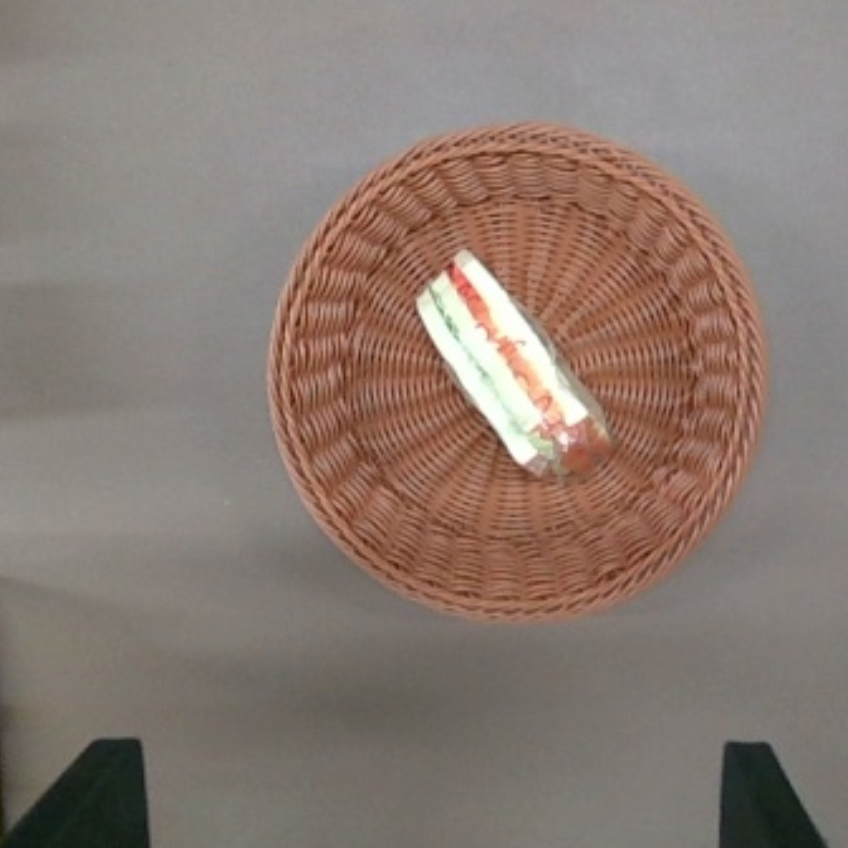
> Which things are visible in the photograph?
A wrapped sandwich, a round woven basket, a plain grey surface and two dark gripper fingers are visible.
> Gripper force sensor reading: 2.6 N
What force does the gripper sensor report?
The gripper force sensor reports 2.6 N.
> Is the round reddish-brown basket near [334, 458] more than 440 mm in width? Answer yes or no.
No
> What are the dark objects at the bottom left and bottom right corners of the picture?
The gripper's fingers.
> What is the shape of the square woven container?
It is round, not square.
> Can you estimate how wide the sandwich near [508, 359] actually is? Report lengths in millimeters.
52 mm
